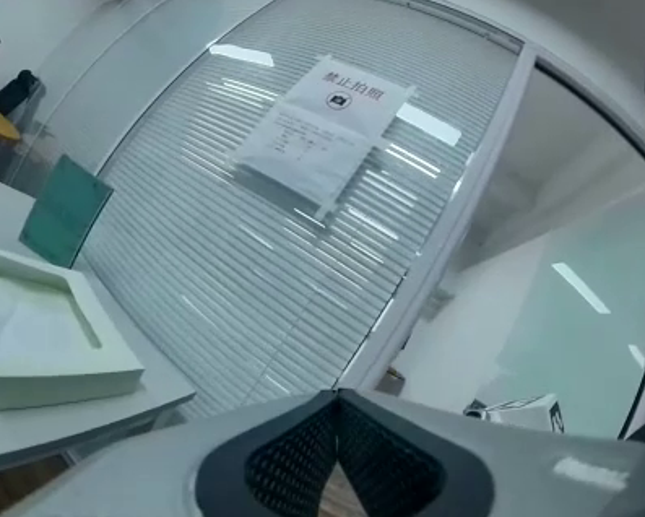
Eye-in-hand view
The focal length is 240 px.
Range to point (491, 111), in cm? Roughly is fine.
approximately 57 centimetres
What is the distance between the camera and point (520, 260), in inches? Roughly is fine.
approximately 71 inches
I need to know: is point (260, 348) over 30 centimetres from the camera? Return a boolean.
true
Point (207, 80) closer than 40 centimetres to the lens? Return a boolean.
false
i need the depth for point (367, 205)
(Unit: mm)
approximately 553 millimetres
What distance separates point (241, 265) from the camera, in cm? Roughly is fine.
approximately 56 centimetres
